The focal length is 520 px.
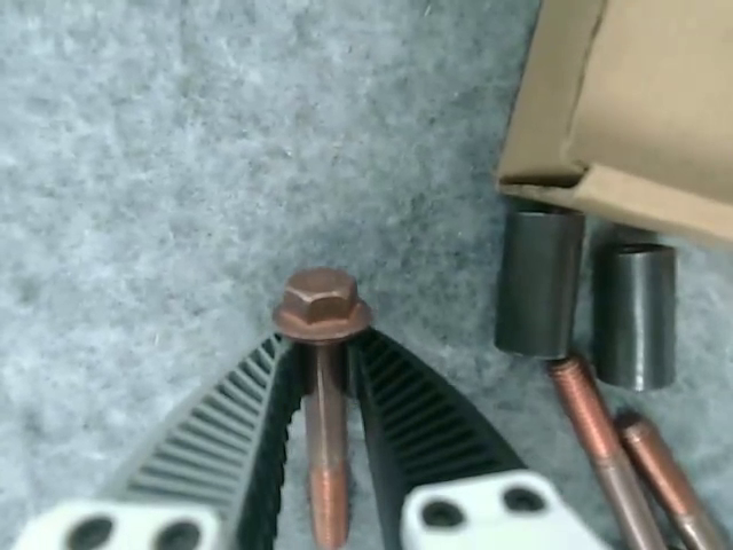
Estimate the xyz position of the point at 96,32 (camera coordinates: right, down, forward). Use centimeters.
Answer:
(-6.9, -6.3, 13.3)

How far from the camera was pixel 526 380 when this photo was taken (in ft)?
0.47

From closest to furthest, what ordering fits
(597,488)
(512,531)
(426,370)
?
1. (512,531)
2. (426,370)
3. (597,488)

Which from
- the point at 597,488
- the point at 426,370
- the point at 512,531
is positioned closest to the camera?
the point at 512,531

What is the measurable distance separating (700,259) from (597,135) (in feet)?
0.15

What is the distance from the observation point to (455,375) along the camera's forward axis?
0.460ft

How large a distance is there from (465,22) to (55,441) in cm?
15.4

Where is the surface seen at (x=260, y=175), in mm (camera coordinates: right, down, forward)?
(-27, -27, 135)

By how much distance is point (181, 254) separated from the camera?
134 millimetres

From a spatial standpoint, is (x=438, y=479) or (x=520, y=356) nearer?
(x=438, y=479)

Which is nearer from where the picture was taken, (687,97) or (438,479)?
(438,479)

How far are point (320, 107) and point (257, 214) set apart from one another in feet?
0.11

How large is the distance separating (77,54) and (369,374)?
11.0 centimetres

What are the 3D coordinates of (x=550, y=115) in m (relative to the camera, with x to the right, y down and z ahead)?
(0.043, -0.038, 0.120)

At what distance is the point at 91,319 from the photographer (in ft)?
0.44

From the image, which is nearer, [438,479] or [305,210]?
[438,479]

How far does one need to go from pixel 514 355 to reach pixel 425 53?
0.09m

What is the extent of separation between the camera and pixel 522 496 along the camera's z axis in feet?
0.26

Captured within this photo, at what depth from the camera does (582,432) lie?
0.14 metres

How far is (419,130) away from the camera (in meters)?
0.14

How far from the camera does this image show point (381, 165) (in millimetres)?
137

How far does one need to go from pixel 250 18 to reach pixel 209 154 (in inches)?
1.42

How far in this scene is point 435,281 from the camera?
0.14 meters
